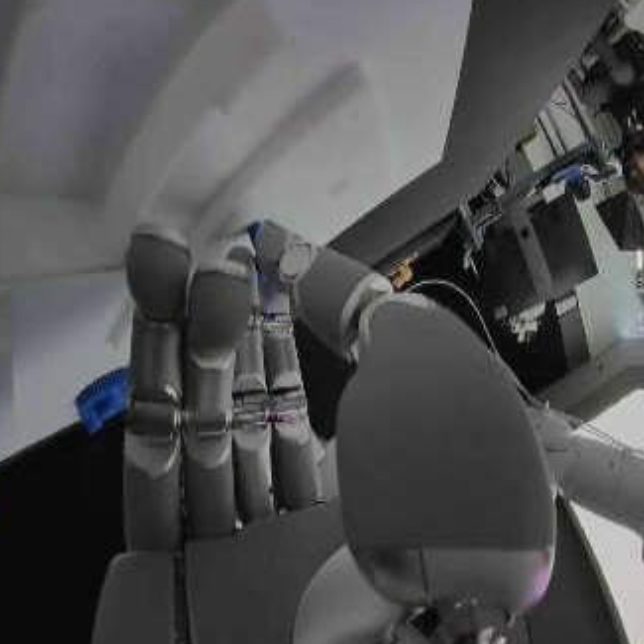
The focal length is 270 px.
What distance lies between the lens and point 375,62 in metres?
0.080

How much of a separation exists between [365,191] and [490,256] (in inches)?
45.32

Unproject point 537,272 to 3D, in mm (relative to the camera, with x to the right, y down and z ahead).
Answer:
(880, -181, 880)

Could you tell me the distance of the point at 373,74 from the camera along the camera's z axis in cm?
8.5

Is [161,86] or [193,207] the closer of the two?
[161,86]

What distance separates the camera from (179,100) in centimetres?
5.5

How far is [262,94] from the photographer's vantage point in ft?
0.229

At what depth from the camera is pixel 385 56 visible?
0.079 meters

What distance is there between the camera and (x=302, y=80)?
0.073 m

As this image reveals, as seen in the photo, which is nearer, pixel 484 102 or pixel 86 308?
pixel 86 308

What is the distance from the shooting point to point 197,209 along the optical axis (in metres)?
0.098

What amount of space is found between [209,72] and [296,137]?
0.047 meters

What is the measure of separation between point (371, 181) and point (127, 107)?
16.1 cm

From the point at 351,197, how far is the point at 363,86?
0.314ft

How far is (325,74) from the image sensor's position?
0.248 feet

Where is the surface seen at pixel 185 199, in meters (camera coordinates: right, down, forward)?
(-0.050, -0.037, 0.088)

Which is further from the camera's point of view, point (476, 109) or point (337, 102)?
point (476, 109)

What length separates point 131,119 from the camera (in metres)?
0.050

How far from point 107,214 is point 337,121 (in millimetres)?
90

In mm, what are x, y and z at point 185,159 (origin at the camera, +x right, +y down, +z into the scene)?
(-43, -42, 73)

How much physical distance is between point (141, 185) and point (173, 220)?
0.026 m

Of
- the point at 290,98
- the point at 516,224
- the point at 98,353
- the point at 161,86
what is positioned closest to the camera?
the point at 161,86

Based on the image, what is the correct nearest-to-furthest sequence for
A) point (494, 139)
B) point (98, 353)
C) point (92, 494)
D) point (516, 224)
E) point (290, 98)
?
point (290, 98) → point (98, 353) → point (494, 139) → point (92, 494) → point (516, 224)
